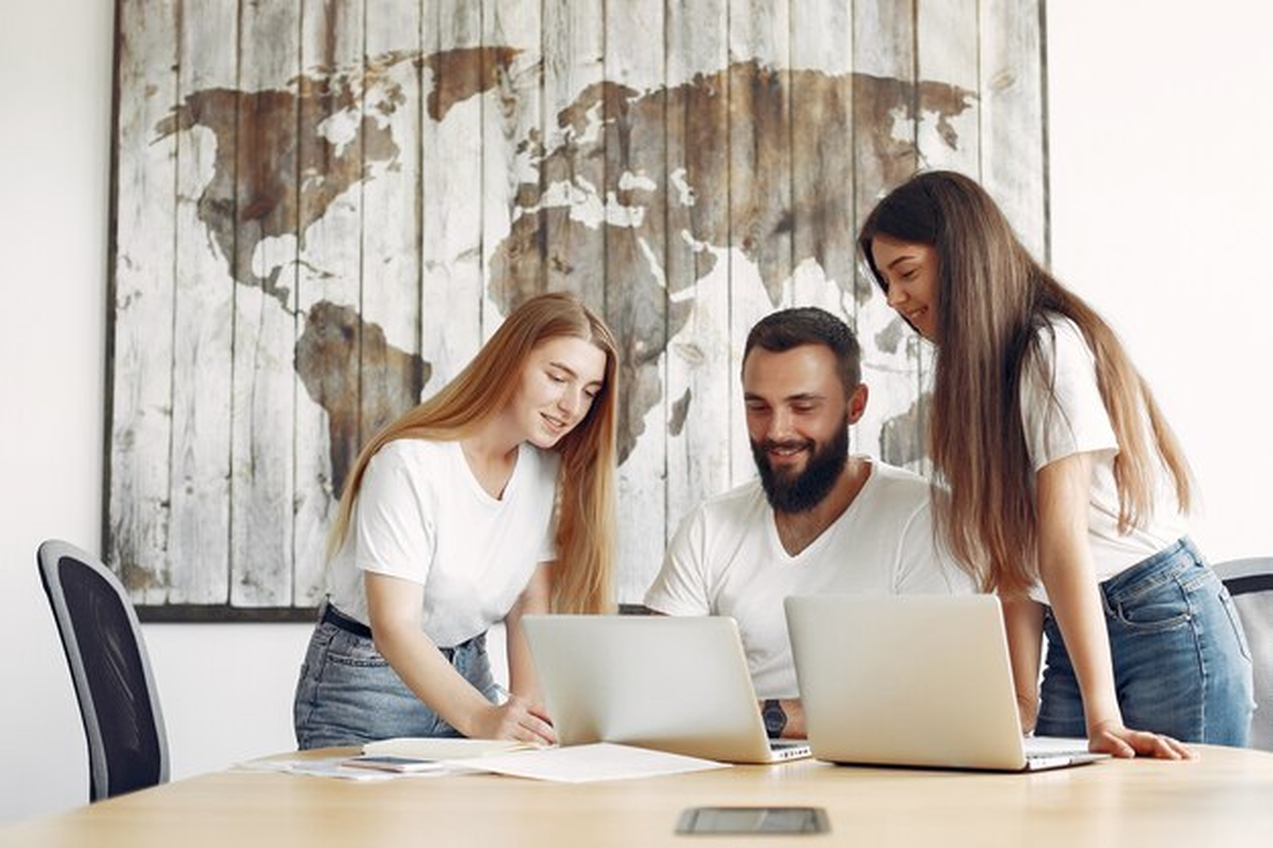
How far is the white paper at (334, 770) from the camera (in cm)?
174.8
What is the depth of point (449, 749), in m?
1.944
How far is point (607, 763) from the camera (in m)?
1.745
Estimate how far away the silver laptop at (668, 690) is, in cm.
184.3
